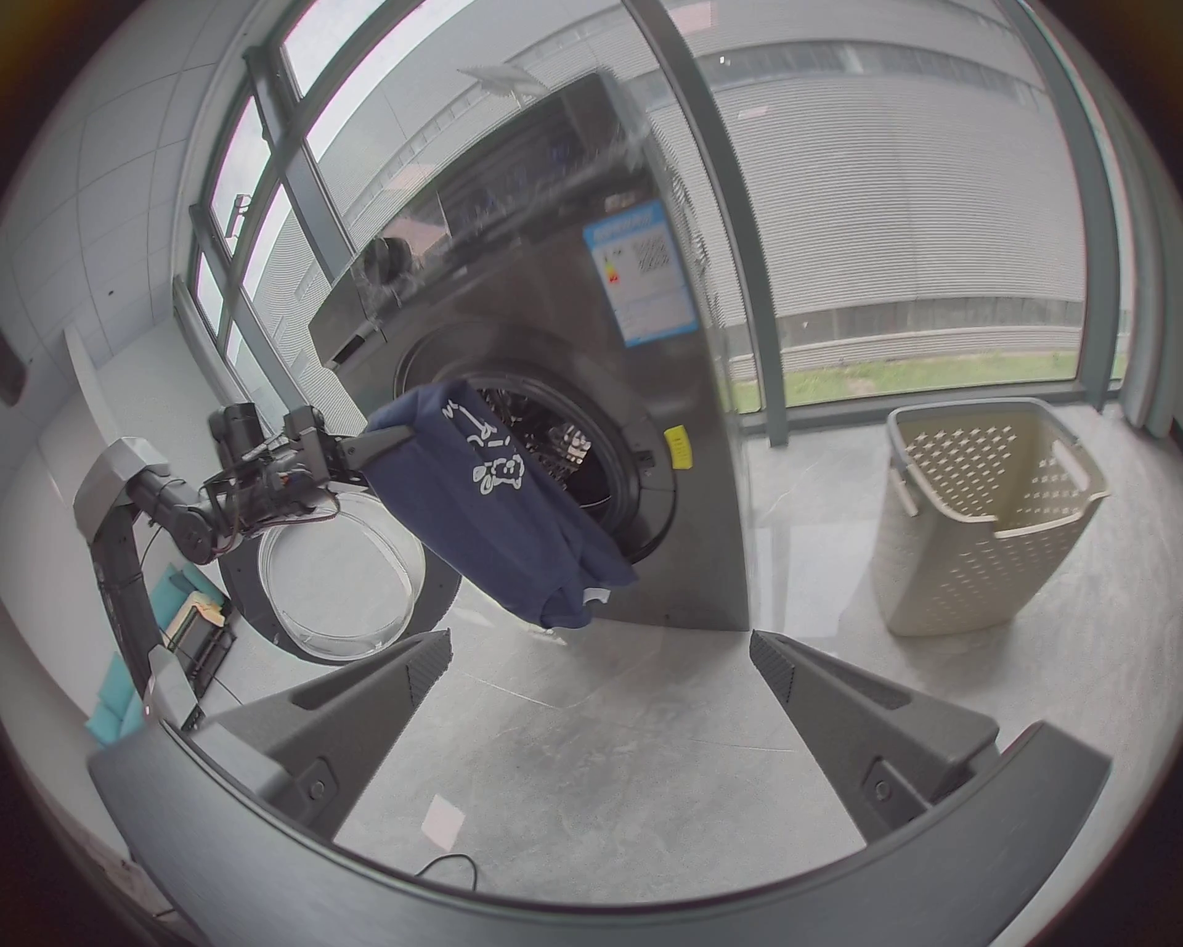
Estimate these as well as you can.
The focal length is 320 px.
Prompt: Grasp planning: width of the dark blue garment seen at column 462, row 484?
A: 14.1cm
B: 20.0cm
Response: A

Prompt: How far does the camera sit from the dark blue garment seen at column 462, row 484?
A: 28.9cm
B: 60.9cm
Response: A

